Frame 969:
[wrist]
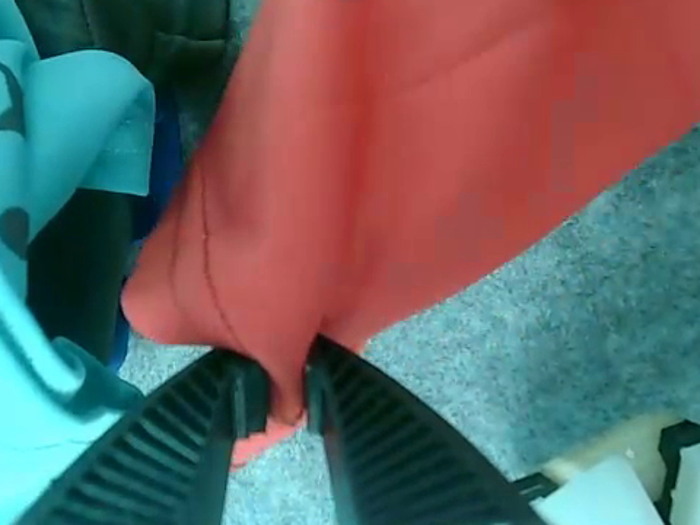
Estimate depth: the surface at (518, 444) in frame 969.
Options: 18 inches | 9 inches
9 inches
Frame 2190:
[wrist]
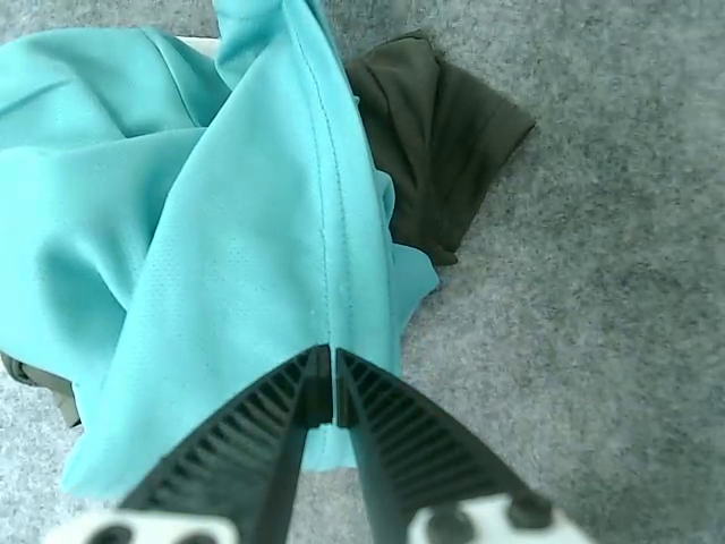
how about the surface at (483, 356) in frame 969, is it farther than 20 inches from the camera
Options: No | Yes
No
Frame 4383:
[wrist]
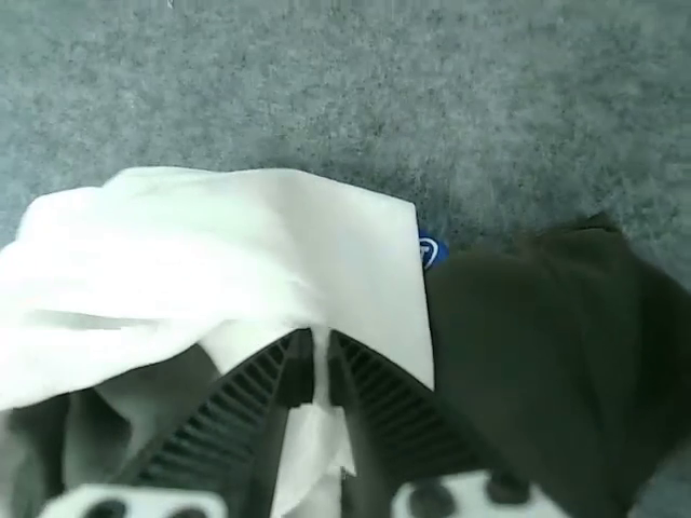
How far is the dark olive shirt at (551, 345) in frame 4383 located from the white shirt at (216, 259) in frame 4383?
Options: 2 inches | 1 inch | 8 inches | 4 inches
4 inches
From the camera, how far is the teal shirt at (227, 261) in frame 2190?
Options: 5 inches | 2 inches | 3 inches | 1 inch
5 inches
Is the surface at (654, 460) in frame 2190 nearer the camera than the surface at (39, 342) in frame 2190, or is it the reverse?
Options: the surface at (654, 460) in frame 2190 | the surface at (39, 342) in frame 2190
the surface at (39, 342) in frame 2190
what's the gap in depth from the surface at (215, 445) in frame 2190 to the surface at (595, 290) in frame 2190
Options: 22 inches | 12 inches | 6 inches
6 inches
